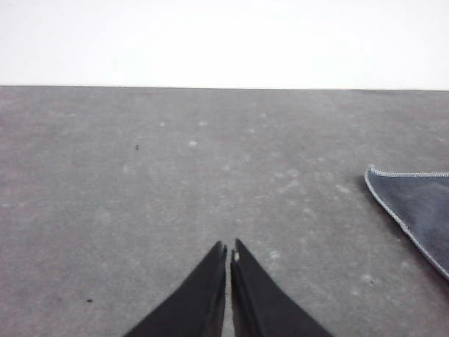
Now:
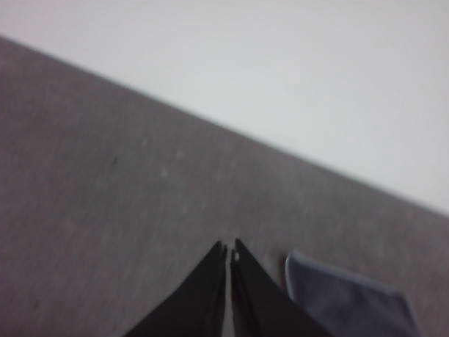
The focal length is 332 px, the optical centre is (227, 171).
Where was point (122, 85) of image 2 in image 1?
[123, 87]
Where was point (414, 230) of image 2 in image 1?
out of view
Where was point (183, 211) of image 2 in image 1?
[227, 169]
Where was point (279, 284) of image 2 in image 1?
[368, 204]
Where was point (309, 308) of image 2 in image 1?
[416, 217]
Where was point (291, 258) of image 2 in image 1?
[370, 175]
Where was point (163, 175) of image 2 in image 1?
[193, 144]
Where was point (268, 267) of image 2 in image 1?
[346, 193]
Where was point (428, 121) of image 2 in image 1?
out of view
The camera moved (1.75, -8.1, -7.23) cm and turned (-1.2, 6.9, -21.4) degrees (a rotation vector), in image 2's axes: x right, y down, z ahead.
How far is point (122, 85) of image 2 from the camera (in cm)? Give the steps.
Match in image 1: (123, 87)
Lens distortion: small
Corrected for the turn = (123, 87) rotated by (1.2, -6.9, 21.4) degrees = (119, 35)
Shift in y = 35 - 85 = -50 px
Pixels from centre = 35 - 171 = -136 px
Depth = (focal length * move down - pixels from centre * move ahead) / shift = (332 * (-8.1) - (-136) * (-7.23)) / (-50) = (-2689.2 - 983.28) / (-50) = -3672.48 / (-50) = 73.4 cm
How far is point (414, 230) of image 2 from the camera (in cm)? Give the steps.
Match in image 1: out of view, so can't triangulate
Depth: about 78.5 cm
